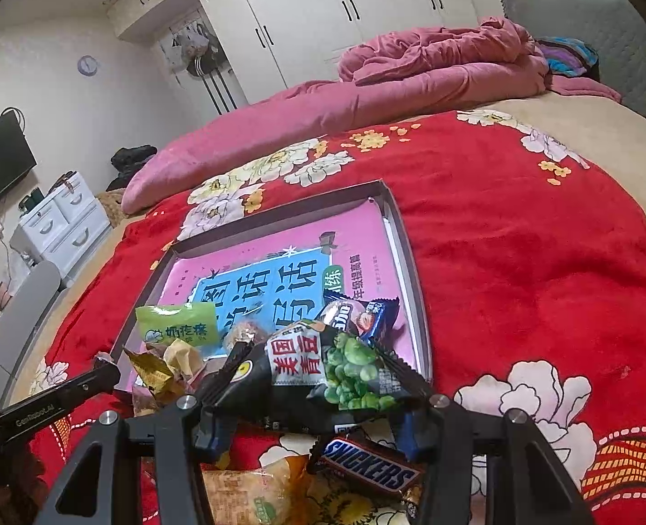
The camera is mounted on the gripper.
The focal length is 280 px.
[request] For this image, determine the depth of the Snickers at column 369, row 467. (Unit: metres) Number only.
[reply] 0.114
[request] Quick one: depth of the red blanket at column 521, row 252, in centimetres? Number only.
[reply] 18.3
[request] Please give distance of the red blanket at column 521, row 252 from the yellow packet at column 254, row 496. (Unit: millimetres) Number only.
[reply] 250
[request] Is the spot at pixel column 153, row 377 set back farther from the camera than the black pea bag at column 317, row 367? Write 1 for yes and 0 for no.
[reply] 1
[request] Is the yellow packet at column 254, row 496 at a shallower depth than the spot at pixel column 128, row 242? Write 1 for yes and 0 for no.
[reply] 1
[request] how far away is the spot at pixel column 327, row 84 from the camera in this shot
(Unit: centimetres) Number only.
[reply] 83.1
